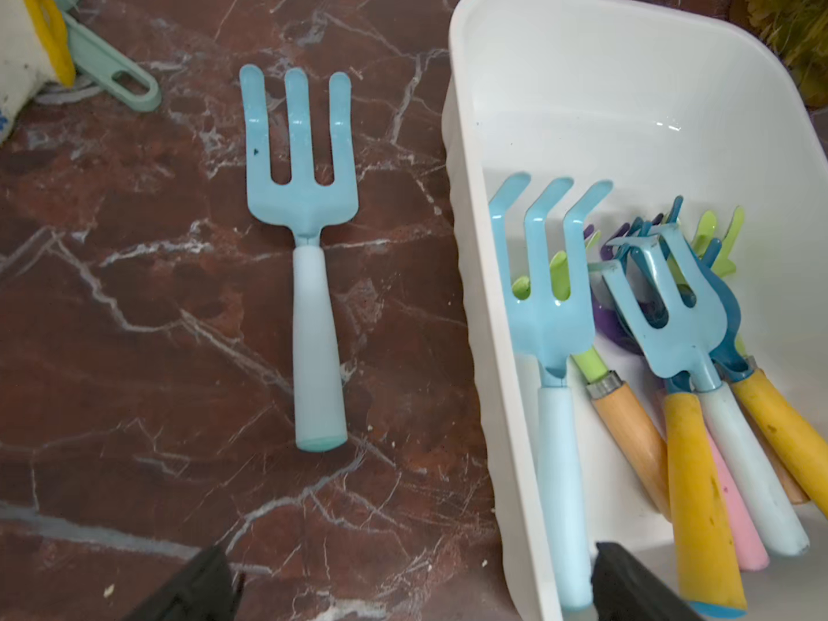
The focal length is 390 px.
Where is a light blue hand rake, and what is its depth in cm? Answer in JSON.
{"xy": [303, 205], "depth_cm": 22.9}
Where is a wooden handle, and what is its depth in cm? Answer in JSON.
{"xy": [630, 424], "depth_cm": 22.6}
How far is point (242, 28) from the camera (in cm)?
26.4
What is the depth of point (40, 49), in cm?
20.7
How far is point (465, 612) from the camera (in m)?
0.20
